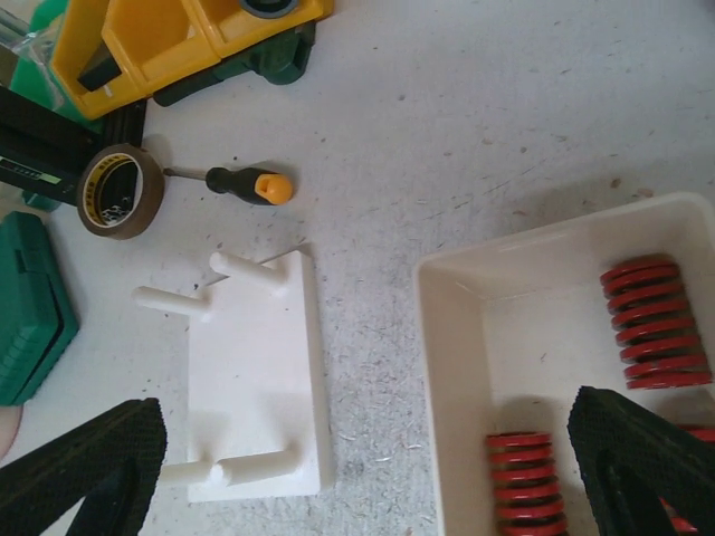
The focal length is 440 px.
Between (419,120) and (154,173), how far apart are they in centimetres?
28.4

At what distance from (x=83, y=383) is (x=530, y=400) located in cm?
42.6

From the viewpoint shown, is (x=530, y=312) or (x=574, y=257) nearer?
(x=574, y=257)

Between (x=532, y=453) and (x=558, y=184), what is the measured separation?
13.9 centimetres

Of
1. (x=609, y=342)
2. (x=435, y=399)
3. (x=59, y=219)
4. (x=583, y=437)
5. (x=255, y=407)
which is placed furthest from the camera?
(x=59, y=219)

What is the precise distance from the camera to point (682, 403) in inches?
7.18

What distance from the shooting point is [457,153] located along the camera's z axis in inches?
10.79

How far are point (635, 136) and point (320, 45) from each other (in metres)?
0.261

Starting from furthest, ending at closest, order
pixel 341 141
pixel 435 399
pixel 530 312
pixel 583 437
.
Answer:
pixel 341 141 > pixel 530 312 > pixel 435 399 > pixel 583 437

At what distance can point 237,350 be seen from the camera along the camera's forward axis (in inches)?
12.30

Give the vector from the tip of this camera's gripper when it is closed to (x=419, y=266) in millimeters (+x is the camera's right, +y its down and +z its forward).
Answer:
(28, -33, 94)

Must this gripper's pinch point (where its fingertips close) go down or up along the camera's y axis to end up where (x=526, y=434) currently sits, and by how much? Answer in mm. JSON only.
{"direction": "down", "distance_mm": 43}

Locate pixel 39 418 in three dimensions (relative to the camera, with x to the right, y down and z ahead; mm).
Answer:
(-339, 164, 462)

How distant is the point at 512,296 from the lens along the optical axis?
0.233m

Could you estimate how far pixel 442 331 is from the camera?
19.5 cm

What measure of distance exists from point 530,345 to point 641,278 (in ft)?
0.208

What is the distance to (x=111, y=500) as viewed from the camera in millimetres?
81

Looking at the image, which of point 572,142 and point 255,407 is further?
point 255,407

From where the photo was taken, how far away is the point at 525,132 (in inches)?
9.98

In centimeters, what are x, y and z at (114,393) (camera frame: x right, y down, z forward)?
(-22.4, 11.9, 40.1)

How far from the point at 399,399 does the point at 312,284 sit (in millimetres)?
100

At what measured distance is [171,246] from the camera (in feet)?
1.351

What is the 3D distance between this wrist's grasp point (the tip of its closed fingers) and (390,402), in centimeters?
16.8

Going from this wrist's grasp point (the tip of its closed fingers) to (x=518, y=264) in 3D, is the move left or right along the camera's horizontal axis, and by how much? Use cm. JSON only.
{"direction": "right", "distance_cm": 7.3}

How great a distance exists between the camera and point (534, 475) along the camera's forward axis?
0.185m

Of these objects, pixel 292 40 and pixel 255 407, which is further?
pixel 292 40

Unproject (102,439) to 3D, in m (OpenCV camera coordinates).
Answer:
(-0.043, 0.030, 0.074)
